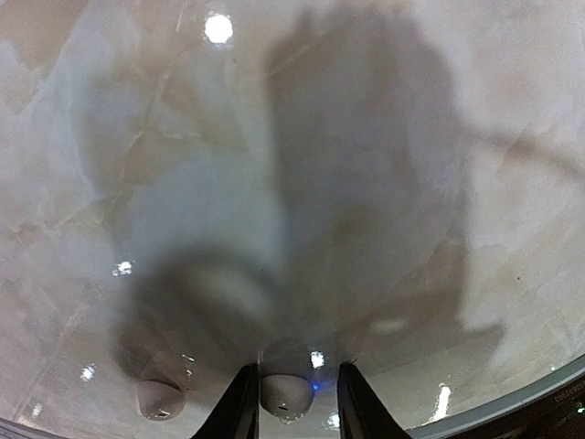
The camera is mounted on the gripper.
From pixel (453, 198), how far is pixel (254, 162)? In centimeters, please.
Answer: 4.6
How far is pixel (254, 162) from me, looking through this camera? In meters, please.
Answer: 0.062
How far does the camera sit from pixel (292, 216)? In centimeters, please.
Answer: 6.8
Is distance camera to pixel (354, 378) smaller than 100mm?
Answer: Yep
